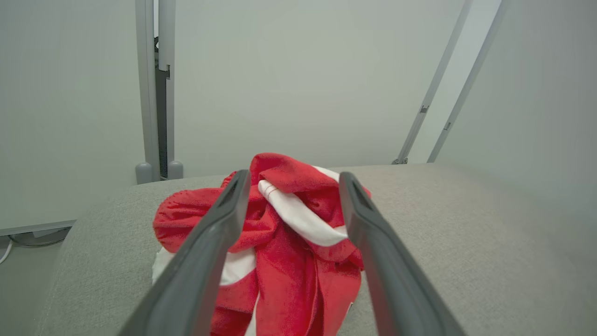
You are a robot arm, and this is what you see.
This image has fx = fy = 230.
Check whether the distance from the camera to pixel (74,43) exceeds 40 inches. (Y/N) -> N.
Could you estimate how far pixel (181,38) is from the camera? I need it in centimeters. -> 51.6 centimeters.
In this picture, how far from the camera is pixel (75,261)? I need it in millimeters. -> 241 millimeters.
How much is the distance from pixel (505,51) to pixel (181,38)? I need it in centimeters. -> 108.6 centimeters.
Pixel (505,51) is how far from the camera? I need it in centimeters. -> 80.0 centimeters.
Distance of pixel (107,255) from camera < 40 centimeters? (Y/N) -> Y.
